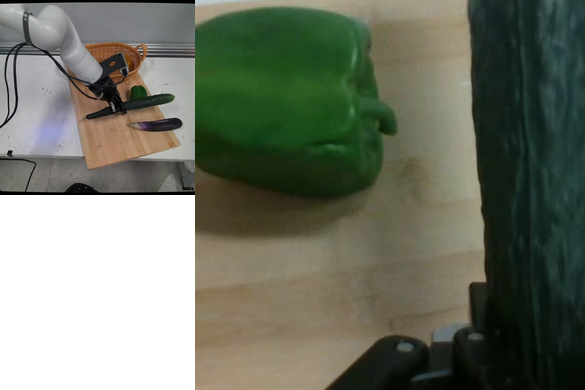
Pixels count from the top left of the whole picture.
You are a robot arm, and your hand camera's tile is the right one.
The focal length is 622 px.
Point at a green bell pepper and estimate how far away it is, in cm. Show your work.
Location: (272, 99)
Endpoints: (263, 188), (302, 8)
Size in pixels = sqrt((302 - 263)^2 + (188 - 8)^2) = 184 px
True size ≈ 7.1 cm
Distance from the camera = focal length * true size / size in pixels = 622 * 7.1 / 184 = 24.0 cm
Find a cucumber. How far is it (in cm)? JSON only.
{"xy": [536, 164], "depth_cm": 13.5}
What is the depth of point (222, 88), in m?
0.222
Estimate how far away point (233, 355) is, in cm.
24.3
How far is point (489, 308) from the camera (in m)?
0.151
